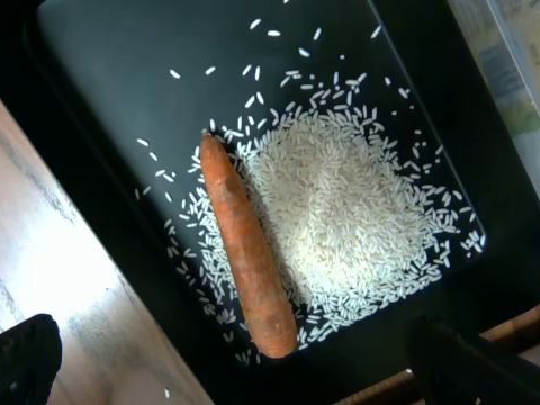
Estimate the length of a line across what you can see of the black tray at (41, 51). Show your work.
Physical span ≈ 18.8 cm
Edge pixels: (91, 226), (466, 46)
Span in the image = √((466 − 91)² + (226 − 46)²) = 416 px
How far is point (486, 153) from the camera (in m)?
0.177
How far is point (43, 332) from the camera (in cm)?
9.1
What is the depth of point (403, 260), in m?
0.216
